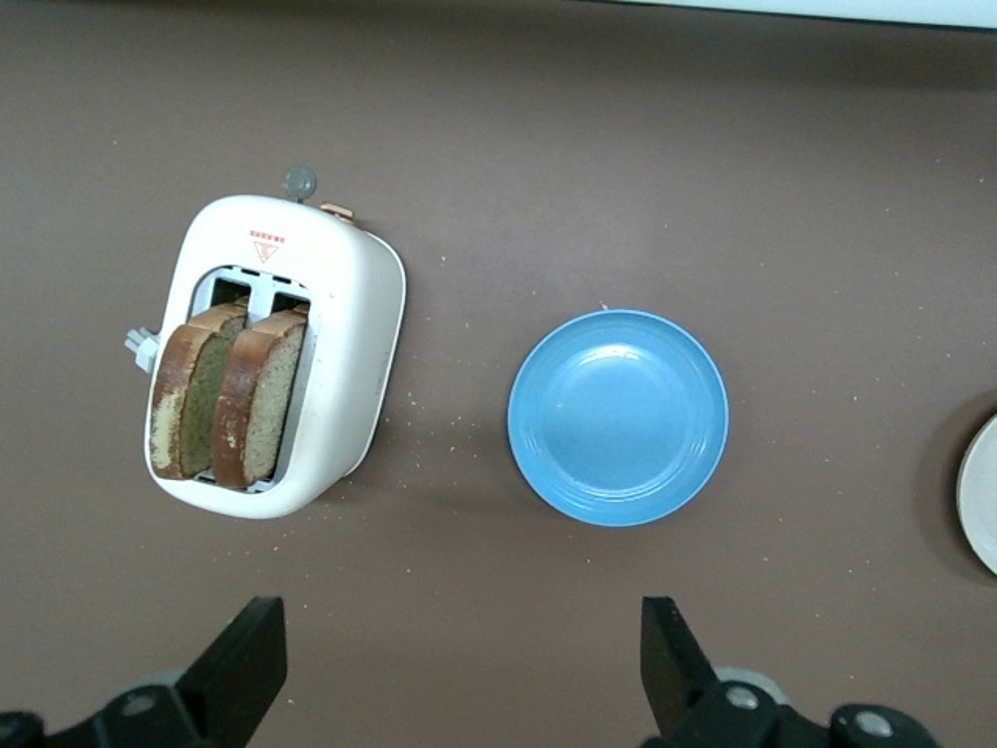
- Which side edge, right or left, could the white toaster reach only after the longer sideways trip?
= right
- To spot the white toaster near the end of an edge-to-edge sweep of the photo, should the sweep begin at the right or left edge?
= right
